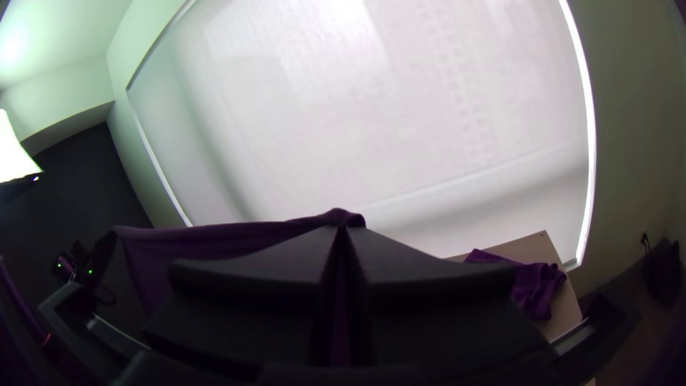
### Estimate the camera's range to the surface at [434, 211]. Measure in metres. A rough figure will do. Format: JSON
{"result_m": 0.77}

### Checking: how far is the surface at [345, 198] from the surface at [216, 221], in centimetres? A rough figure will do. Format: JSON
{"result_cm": 72}

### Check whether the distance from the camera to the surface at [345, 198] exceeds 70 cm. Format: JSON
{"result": true}

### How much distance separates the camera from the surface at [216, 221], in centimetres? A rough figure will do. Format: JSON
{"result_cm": 110}

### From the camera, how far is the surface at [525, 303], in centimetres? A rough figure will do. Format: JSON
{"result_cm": 37}

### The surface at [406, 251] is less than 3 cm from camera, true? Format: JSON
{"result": false}

